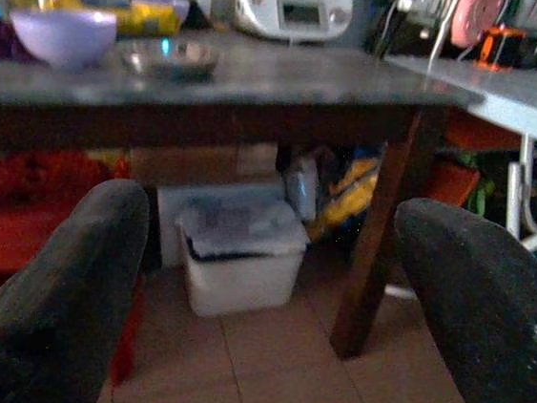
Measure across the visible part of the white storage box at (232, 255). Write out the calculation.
Real size ≈ 31.5 cm
Edge pixels: (185, 262), (307, 244)
Size in the image = √((307 − 185)² + (262 − 244)²) = 123 px
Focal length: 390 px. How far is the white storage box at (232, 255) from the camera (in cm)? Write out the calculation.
Depth = focal length × real size / size in the image = 390 × 31.5 / 123 = 99.9 cm
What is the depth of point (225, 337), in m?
1.024
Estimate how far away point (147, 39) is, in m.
0.797
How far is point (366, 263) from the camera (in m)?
0.845
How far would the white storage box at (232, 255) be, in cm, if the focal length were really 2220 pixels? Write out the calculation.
Depth = focal length × real size / size in the image = 2220 × 31.5 / 123 = 568.5 cm
